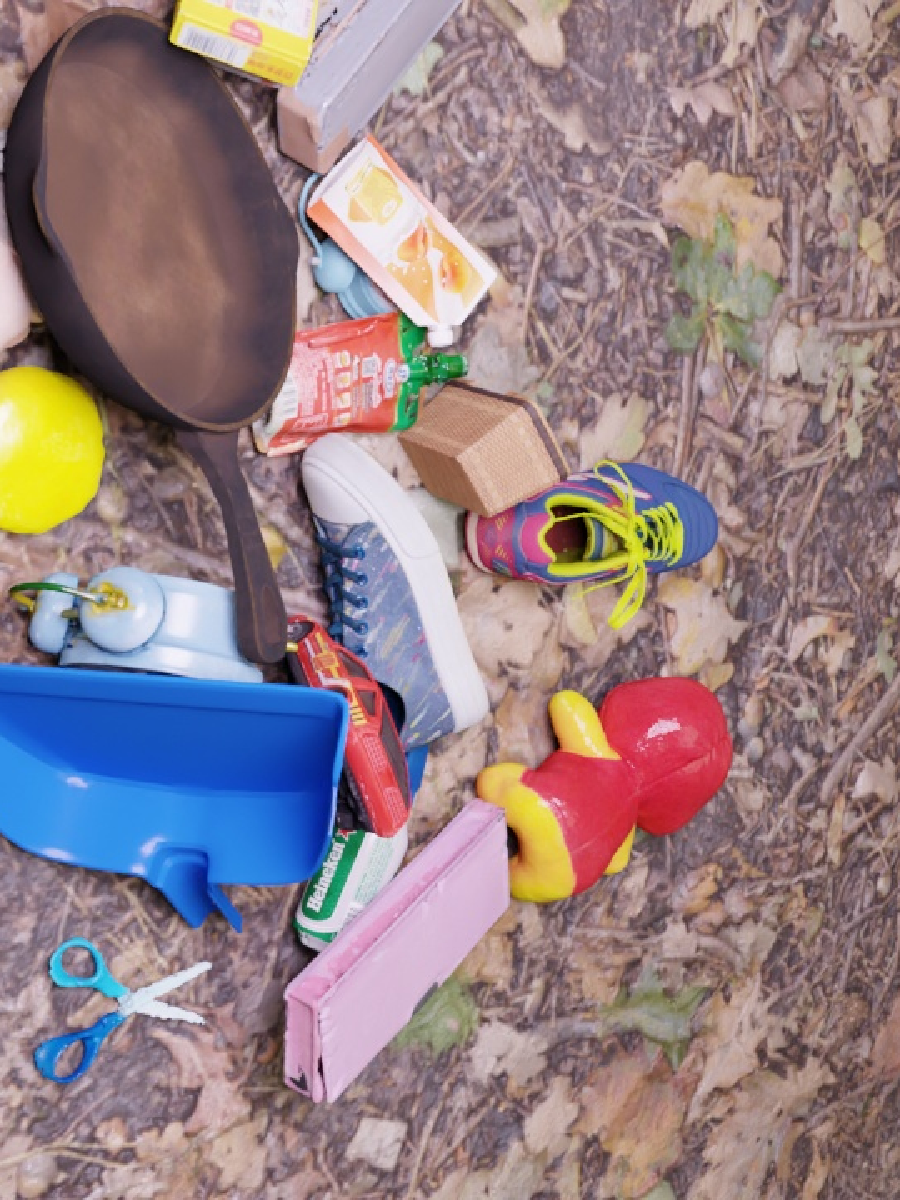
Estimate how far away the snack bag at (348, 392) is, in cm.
97.0
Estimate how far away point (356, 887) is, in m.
0.99
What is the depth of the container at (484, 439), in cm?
100.8
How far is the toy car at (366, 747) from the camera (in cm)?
92.3
